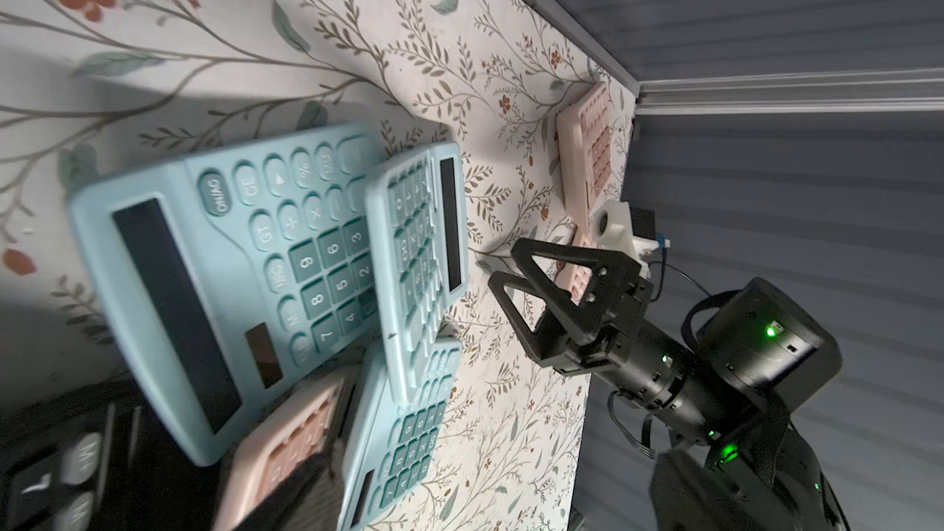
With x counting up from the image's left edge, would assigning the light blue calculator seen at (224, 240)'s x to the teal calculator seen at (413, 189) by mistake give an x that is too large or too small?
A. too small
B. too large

A

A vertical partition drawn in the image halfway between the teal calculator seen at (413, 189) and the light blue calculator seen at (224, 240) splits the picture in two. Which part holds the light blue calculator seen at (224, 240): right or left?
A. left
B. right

A

